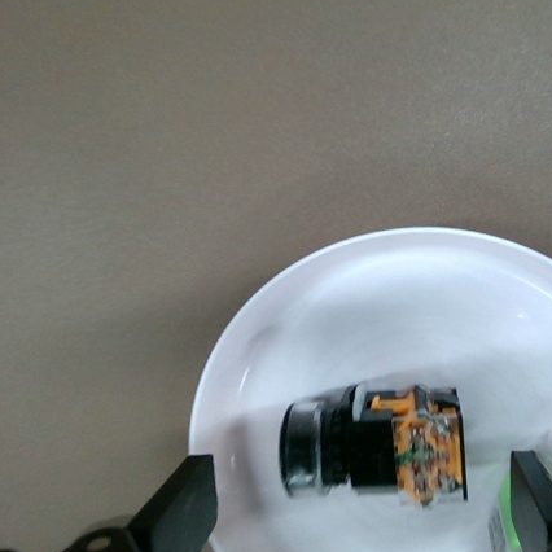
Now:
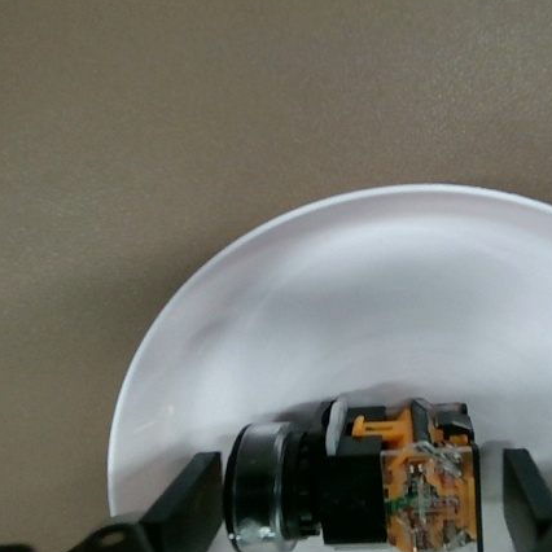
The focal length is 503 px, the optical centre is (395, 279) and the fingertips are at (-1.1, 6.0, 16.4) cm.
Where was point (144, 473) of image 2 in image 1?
[216, 438]
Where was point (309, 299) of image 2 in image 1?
[337, 311]
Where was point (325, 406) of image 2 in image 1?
[351, 388]
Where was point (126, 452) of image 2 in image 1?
[203, 422]
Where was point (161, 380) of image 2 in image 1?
[229, 369]
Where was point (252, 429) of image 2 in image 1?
[296, 406]
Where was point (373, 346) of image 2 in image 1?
[386, 344]
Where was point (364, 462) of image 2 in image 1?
[380, 427]
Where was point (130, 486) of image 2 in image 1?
[206, 447]
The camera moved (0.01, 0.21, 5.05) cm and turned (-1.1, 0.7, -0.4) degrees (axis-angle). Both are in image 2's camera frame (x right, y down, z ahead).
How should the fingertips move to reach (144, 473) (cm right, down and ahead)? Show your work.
Match in image 1: (216, 438)
Lens distortion: small
Corrected for the turn = (216, 438) rotated by (1.1, -0.7, 0.4) degrees = (209, 427)
Parallax in x = 209 - 144 = 65 px
Pixels from centre = 209 - 395 = -186 px
Depth = (focal length * move right - pixels from centre * move ahead) / parallax = (503 * 0.01 - (-186) * 5.05) / 65 = (5.03 - (-939.3)) / 65 = 944.33 / 65 = 14.5 cm
Right of the camera = (x - centre x) * depth / focal length = (144 - 395) * 14.5 / 503 = -7.2 cm
Down from the camera = (y - centre y) * depth / focal length = (473 - 279) * 14.5 / 503 = 5.6 cm
From the fingertips = (right, down, depth) - fingertips = (-7.2, 5.6, 14.5) - (-1.1, 6.0, 16.4) = (-6.1, -0.4, -1.9) cm
Would the fingertips close on that exact spot? no
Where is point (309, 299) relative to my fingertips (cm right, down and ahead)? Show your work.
Match in image 1: (337, 311)
Lens distortion: small
Corrected for the turn = (337, 311) rotated by (1.1, -0.7, 0.4) degrees = (331, 301)
Parallax in x = 331 - 309 = 22 px
Pixels from centre = 331 - 395 = -64 px
Depth = (focal length * move right - pixels from centre * move ahead) / parallax = (503 * 0.01 - (-64) * 5.05) / 22 = (5.03 - (-323.2)) / 22 = 328.23 / 22 = 14.9 cm
Right of the camera = (x - centre x) * depth / focal length = (309 - 395) * 14.9 / 503 = -2.5 cm
Down from the camera = (y - centre y) * depth / focal length = (299 - 279) * 14.9 / 503 = 0.6 cm
From the fingertips = (right, down, depth) - fingertips = (-2.5, 0.6, 14.9) - (-1.1, 6.0, 16.4) = (-1.4, -5.4, -1.5) cm
Would the fingertips close on that exact spot? no
